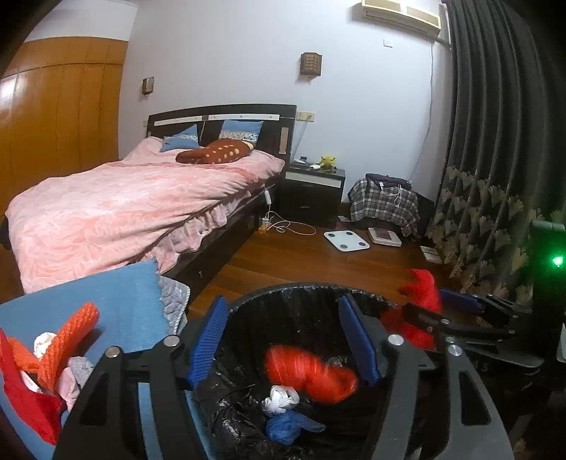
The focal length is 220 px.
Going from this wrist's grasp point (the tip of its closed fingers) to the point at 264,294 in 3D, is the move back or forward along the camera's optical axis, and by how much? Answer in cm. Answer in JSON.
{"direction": "forward", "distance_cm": 22.0}

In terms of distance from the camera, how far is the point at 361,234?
173.7 cm

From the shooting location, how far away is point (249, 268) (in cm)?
123.7

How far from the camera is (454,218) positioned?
4.213ft

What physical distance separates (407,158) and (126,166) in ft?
7.980

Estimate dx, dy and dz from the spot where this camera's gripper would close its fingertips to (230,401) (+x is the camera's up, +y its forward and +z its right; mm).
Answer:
(-116, 29, -49)

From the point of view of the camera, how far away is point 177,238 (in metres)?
0.792

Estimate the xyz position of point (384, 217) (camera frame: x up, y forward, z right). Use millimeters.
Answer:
(210, 1729, 876)

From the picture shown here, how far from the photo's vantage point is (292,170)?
65.66 inches

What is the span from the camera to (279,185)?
1764 mm

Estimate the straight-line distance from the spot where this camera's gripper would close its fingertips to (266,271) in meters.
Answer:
1.114

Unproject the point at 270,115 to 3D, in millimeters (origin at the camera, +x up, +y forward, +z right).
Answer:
(1176, 1787, -115)

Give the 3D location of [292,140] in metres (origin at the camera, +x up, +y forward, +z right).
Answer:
(0.948, 1.893, 0.091)

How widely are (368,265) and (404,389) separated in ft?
4.635

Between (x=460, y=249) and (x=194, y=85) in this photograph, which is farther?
(x=194, y=85)

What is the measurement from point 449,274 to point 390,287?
2.036ft

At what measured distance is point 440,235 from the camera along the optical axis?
1.456 m

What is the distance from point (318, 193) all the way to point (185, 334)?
66.47 inches

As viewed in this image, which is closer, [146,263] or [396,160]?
[146,263]

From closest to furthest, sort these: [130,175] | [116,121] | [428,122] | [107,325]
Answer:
[107,325], [130,175], [428,122], [116,121]

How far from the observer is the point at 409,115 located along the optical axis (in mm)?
1501

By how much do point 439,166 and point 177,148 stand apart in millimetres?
2530

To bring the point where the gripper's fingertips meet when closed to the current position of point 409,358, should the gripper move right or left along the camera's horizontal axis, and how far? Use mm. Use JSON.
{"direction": "right", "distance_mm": 48}

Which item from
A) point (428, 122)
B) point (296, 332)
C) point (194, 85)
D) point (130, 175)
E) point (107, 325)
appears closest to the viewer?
point (107, 325)

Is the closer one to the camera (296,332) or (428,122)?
(296,332)

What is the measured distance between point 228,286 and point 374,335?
3.500 feet

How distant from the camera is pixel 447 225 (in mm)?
1350
